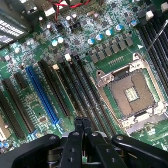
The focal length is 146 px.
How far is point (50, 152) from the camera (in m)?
0.096
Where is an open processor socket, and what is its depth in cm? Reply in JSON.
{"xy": [131, 94], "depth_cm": 20.7}
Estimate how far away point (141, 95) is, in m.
0.205
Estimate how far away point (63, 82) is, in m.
0.208
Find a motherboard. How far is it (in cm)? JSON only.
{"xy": [107, 38], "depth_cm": 20.2}
